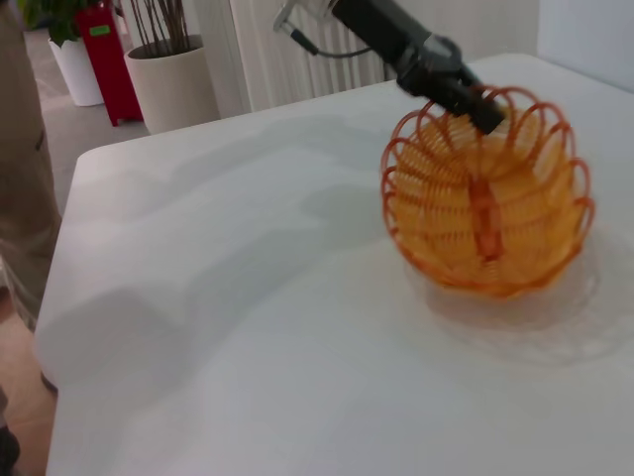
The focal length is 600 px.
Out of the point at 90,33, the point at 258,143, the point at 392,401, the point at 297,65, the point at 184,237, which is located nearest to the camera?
the point at 392,401

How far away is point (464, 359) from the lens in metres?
0.351

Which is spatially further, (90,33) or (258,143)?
(90,33)

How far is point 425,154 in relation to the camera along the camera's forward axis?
16.95 inches

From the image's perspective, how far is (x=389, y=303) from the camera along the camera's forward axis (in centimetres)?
40.5

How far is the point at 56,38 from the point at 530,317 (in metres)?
2.856

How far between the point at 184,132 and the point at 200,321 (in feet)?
1.360

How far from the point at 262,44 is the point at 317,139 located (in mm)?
1043

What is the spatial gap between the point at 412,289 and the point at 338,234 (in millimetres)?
101

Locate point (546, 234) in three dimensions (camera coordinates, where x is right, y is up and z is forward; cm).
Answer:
(14.4, 0.3, 39.0)

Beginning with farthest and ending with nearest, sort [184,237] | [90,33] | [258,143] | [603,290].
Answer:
[90,33]
[258,143]
[184,237]
[603,290]

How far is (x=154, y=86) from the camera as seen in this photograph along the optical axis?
2.119 metres

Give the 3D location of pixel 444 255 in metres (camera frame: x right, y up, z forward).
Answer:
(0.080, -0.011, 0.396)

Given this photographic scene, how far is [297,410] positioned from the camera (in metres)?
0.336

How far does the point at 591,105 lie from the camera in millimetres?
647

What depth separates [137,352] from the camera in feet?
1.315

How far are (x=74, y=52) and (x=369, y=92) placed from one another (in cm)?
267.6

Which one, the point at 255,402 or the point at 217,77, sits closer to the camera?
the point at 255,402

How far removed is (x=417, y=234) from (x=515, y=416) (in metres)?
0.140

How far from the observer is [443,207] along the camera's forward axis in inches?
16.44

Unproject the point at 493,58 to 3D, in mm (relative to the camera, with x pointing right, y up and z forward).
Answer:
(239, 254, 849)

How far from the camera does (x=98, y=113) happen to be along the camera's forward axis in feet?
10.182

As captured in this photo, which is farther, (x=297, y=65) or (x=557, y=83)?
(x=297, y=65)
